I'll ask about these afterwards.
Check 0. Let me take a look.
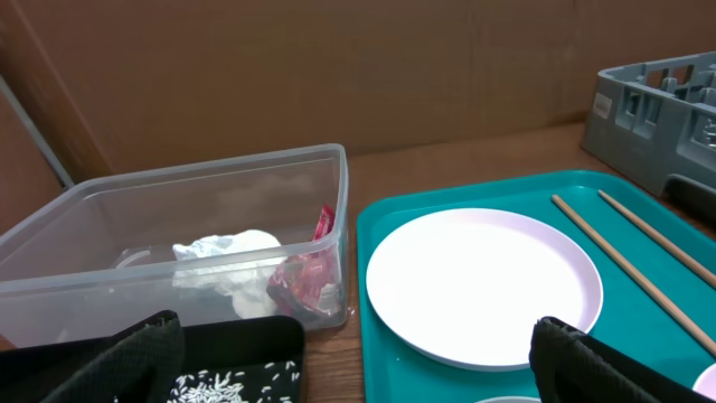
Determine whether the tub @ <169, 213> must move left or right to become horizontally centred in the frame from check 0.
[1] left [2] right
[2]
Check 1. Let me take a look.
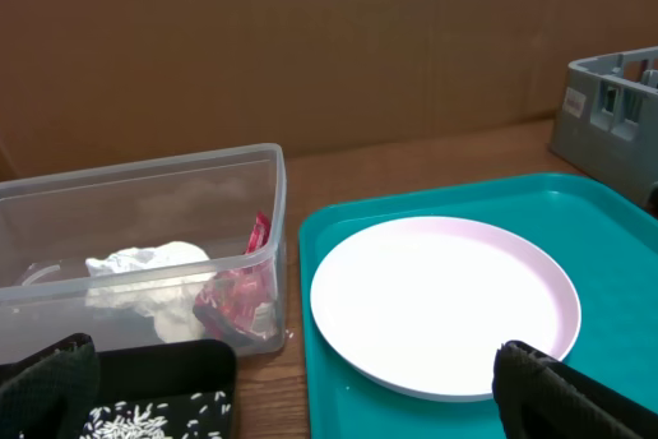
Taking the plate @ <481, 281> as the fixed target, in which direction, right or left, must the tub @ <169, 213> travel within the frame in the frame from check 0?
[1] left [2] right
[2]
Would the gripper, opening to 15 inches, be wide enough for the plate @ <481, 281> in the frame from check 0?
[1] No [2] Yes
[2]
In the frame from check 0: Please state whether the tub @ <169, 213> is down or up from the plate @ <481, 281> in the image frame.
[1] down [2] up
[2]
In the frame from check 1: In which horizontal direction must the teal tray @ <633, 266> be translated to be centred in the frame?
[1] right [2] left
[2]
